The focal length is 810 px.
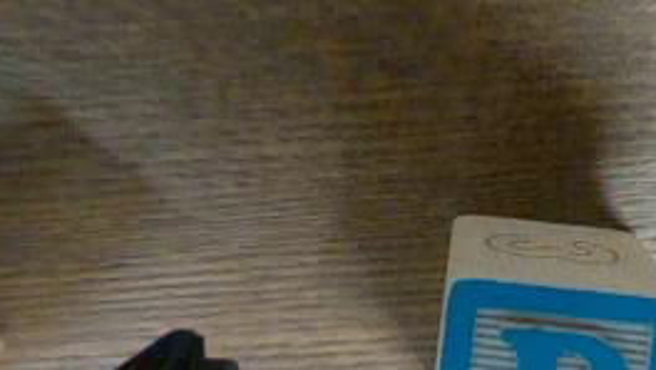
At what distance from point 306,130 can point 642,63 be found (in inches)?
2.22

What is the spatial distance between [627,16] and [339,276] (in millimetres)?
65

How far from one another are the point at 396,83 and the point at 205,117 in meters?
0.032

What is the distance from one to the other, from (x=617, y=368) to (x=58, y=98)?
0.322 feet

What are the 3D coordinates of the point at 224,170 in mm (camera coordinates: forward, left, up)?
(140, 17, 3)

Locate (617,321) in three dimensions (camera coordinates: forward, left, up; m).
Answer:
(0.101, -0.037, -0.018)

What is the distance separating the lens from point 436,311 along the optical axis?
0.455ft

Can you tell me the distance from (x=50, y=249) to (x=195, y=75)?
0.127 feet

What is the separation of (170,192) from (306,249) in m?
0.025

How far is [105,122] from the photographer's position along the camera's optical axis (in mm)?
142

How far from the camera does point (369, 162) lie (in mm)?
135

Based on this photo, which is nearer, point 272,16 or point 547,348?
point 547,348

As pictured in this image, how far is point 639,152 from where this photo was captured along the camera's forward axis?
128 millimetres

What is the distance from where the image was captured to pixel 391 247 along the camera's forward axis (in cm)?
13.7

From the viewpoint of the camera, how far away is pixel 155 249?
14.5 centimetres

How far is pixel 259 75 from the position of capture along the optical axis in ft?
0.445

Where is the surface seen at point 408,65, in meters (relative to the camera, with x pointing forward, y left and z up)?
(0.131, -0.013, 0.020)

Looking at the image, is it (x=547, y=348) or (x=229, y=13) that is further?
(x=229, y=13)

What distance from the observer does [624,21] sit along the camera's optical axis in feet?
0.406

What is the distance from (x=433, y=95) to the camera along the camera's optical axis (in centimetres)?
13.1

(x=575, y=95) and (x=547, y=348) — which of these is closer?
(x=547, y=348)
